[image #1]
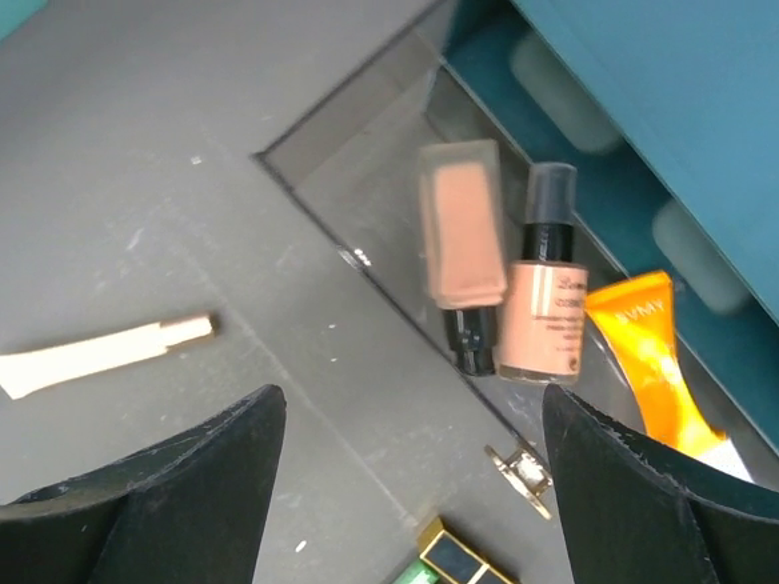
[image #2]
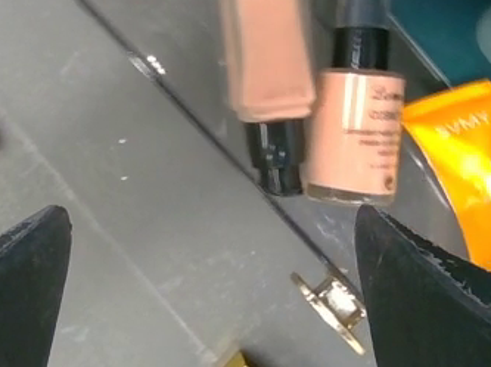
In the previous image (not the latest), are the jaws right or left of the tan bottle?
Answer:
Left
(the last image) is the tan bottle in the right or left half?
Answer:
Right
